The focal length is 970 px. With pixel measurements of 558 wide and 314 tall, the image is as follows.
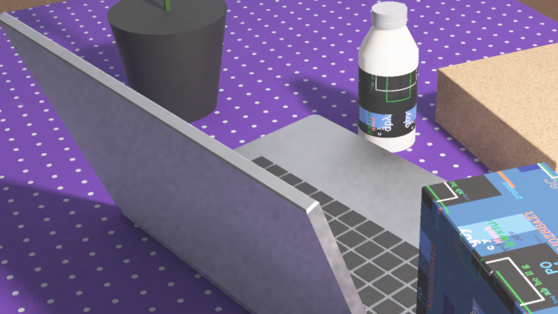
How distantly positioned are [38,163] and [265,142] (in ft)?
0.676

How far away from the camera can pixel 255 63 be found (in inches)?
40.66

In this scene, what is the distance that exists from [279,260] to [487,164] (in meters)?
0.355

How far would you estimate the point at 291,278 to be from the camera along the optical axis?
53.8 centimetres

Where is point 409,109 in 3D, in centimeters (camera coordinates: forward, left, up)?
(84.8, -11.5, 4.2)

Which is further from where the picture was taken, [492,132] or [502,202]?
[492,132]

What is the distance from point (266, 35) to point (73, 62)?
0.522 m

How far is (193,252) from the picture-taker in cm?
68.8

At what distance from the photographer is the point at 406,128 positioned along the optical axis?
85.7 centimetres

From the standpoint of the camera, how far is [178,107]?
91.0 centimetres

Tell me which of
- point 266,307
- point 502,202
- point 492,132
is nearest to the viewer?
point 502,202

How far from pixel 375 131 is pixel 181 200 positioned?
291 millimetres

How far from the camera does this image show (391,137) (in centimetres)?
85.6

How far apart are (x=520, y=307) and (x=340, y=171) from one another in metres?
0.468

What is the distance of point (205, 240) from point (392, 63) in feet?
0.885

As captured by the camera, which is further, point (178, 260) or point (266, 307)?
point (178, 260)

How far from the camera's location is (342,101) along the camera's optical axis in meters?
0.950

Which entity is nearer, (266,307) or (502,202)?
(502,202)

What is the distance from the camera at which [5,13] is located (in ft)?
2.157

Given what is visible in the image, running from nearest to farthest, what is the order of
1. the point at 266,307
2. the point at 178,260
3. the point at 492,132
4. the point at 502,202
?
the point at 502,202 < the point at 266,307 < the point at 178,260 < the point at 492,132

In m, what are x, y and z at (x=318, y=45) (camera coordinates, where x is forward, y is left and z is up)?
(1.065, -0.044, 0.123)

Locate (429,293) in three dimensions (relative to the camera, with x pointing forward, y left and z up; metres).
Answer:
(0.435, -0.068, -0.061)

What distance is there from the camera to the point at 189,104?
2.989ft
